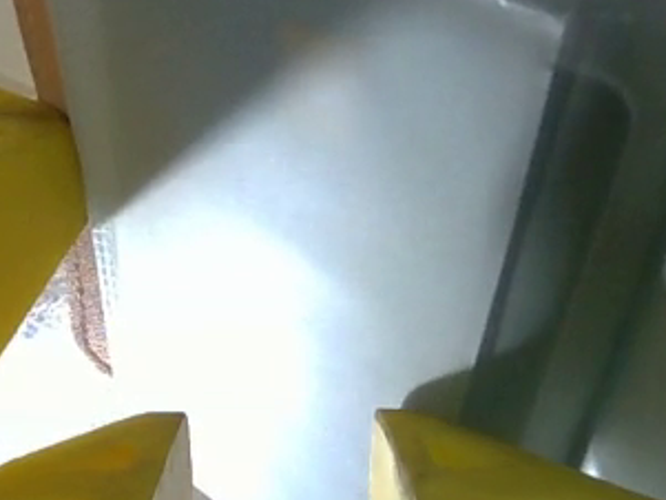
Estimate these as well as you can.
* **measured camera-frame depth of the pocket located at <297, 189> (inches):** 3.7
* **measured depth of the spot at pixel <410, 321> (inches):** 3.8
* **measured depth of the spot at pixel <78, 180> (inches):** 4.7
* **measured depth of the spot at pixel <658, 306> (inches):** 3.1
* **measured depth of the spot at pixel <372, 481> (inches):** 3.7
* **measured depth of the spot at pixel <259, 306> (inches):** 4.4
